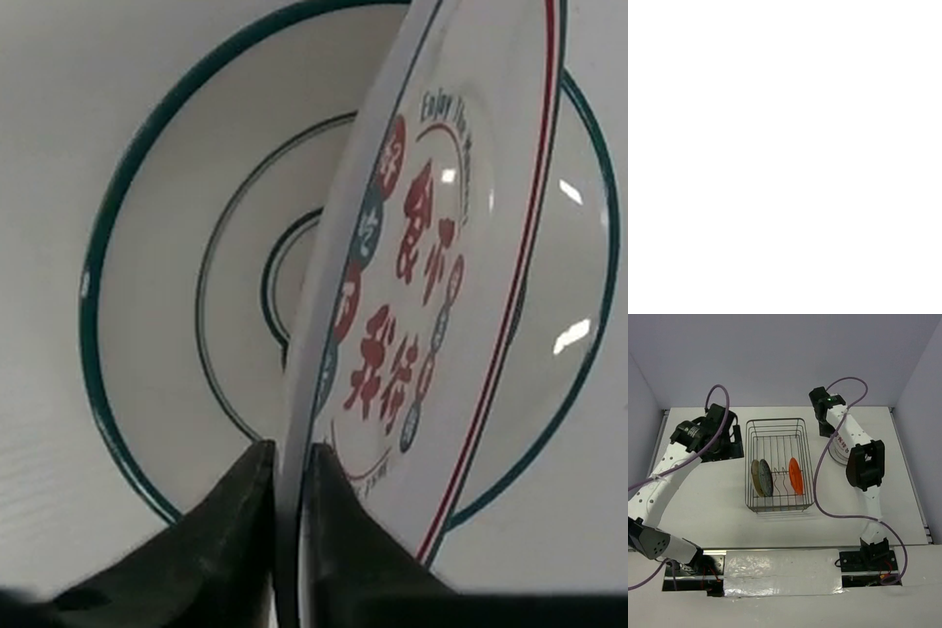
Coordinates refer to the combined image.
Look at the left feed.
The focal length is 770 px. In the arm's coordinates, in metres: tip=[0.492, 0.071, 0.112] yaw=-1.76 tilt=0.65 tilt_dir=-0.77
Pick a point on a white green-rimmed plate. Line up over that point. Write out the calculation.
White green-rimmed plate: pixel (188, 232)
Where the gripper would land: (192, 343)
Error right in the picture: about 0.000 m
Error up in the picture: about 0.032 m
Picture right, in the arm's axes = (cos(yaw), sin(yaw)) = (cos(-1.76), sin(-1.76)) = (-0.188, -0.982)
Picture up, in the arm's axes = (-sin(yaw), cos(yaw)) = (0.982, -0.188)
Move = error right * picture right + error up * picture up = 0.000 * (-0.188, -0.982) + 0.032 * (0.982, -0.188) = (0.031, -0.006) m
Goal = tip + move = (0.492, 0.071) + (0.031, -0.006) = (0.523, 0.065) m
Length of the move = sqrt(0.031^2 + (-0.006)^2) = 0.032 m
Lined up already (within 0.02 m)? 0.032 >= 0.02, so no
